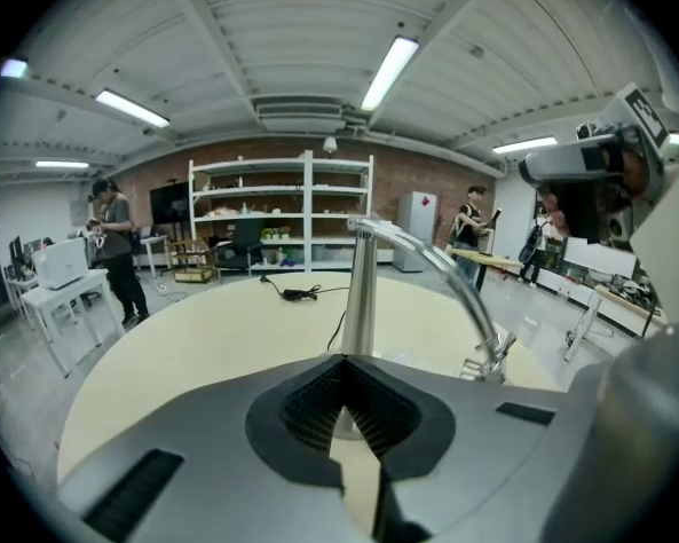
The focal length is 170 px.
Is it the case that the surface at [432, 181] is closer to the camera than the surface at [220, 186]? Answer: No
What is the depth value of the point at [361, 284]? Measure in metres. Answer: 0.16 m
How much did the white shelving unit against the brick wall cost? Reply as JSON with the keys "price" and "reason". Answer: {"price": null, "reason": "The photo can't show what the shelving unit cost."}
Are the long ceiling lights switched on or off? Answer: The ceiling lights are switched on.
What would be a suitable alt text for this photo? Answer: Fisheye view over a gripper's dark jaws toward a pale round table in a workshop-like room with shelves and people in the background.
